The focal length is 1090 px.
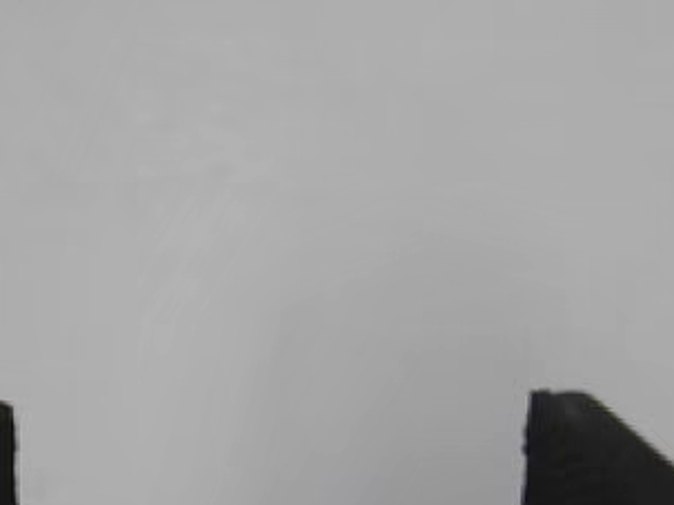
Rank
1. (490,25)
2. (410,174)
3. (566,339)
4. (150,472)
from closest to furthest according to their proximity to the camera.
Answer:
(150,472), (566,339), (410,174), (490,25)

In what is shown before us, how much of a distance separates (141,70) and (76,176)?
0.218ft

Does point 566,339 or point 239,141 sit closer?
point 566,339

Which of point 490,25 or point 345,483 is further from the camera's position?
point 490,25

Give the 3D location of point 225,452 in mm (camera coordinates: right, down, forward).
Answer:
(-38, 69, 373)

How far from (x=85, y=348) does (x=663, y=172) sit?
0.25 m

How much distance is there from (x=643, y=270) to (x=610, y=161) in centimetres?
5.6

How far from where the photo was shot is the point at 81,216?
0.43 meters

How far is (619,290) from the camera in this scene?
0.43m

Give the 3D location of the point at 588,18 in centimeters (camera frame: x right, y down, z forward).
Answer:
(11.8, -11.0, 52.0)

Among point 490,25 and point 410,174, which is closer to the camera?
point 410,174

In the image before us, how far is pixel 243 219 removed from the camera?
1.426 feet

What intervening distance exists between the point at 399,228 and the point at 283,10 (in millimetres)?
136

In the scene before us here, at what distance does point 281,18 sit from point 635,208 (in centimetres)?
18.1

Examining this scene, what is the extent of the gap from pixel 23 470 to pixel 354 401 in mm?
116

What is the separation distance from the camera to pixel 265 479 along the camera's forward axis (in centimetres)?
36.8

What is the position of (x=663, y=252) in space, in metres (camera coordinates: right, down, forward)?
(0.129, 0.000, 0.440)

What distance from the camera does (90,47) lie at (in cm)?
48.6

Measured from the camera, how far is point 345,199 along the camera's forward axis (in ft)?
1.46

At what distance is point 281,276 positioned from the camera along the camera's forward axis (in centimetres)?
41.9

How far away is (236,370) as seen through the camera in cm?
39.2

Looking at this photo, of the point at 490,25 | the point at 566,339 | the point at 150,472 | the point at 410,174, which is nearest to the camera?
the point at 150,472

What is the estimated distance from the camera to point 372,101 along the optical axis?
1.572ft
